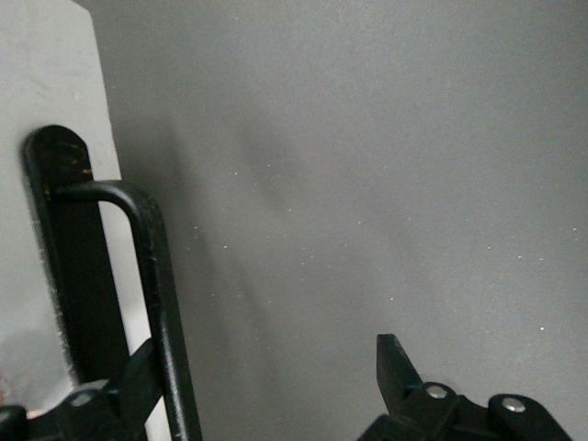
which one is more distant pixel (299,71) or the panel at (55,83)
=> pixel (299,71)
which one is more distant the black bar handle at (152,266) or pixel (230,303)
=> pixel (230,303)
which one is more distant pixel (78,180) or pixel (395,72)
=> pixel (395,72)
Give me the range from the camera to pixel (247,221). Measure in mm.
=> approx. 285 millimeters
Is pixel (517,334) less than 500 millimeters away from where the picture was taken?
=> yes
What is the distance between the camera and pixel (569,421) in mm?
=> approx. 284 millimeters
